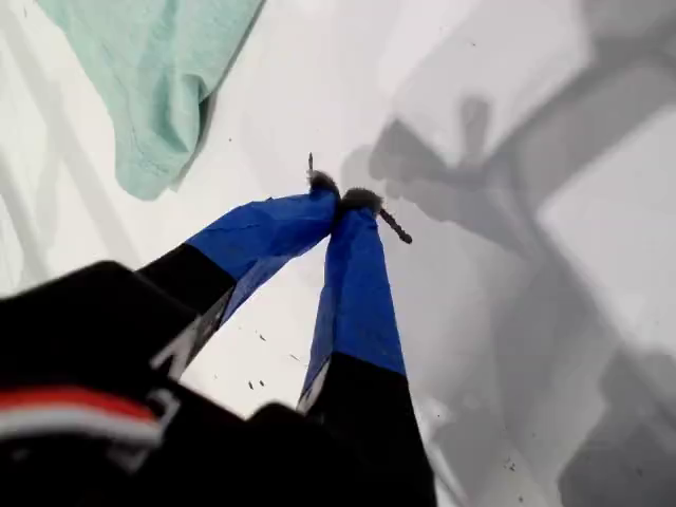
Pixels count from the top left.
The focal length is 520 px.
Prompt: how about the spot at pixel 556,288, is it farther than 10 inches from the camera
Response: No.

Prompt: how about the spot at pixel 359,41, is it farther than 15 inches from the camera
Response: No.

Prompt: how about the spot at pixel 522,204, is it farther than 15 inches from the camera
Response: No.

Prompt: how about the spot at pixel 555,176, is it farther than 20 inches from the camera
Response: No.

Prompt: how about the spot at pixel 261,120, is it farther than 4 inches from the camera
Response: Yes.

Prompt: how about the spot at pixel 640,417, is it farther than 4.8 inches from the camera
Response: Yes.

